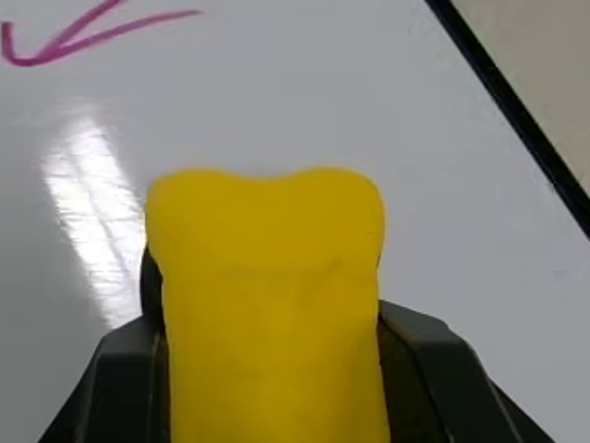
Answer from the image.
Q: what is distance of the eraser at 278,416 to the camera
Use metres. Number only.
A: 0.080
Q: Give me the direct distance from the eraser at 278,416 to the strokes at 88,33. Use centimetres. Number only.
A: 8.7
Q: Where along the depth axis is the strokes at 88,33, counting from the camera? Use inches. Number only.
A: 5.2
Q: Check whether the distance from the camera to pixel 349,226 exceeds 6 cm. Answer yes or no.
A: Yes.
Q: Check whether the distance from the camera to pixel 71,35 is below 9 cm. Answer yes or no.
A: No.
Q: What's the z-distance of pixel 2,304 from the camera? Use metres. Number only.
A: 0.111
